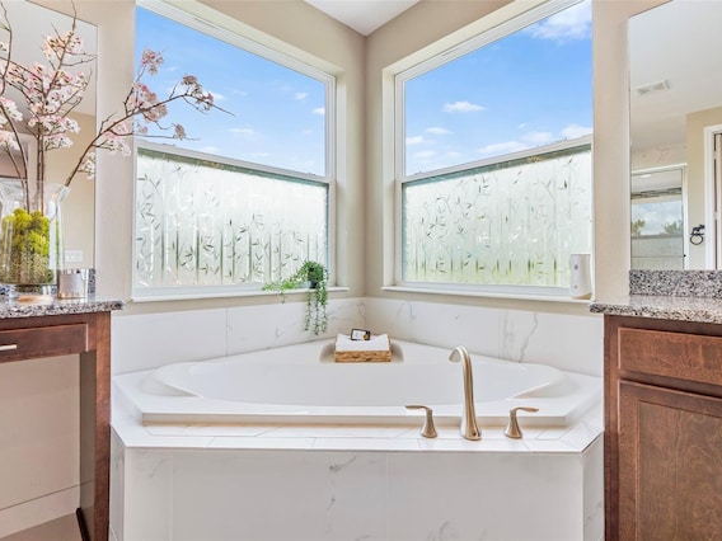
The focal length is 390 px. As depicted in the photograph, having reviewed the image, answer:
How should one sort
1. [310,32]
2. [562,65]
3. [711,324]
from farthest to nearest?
[310,32] → [562,65] → [711,324]

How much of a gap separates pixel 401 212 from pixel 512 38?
1.20m

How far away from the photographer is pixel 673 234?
1.53 metres

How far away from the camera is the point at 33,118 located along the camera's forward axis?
55.2 inches

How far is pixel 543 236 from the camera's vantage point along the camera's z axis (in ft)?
6.68

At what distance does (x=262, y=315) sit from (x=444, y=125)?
5.41 feet

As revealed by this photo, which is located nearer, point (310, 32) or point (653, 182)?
point (653, 182)

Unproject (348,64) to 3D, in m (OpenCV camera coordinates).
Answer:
(-0.08, -1.44, 2.73)

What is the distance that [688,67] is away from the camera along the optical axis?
1510mm

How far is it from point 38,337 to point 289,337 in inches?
53.2

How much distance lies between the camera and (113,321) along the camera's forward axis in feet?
5.83

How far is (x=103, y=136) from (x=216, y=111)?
73 centimetres

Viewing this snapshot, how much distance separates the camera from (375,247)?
2768mm

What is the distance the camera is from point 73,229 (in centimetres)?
167

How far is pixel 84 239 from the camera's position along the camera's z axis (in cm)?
170

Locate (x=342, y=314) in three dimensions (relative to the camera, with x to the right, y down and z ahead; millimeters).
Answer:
(-125, 301, 2689)

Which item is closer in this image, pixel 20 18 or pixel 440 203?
pixel 20 18

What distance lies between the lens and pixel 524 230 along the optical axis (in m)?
2.11

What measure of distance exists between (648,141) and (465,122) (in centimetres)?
105

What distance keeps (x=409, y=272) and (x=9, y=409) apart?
2.12 m

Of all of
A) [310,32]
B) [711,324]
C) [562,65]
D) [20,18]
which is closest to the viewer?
[711,324]

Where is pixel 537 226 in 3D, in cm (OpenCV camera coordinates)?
(93, -23, 206)
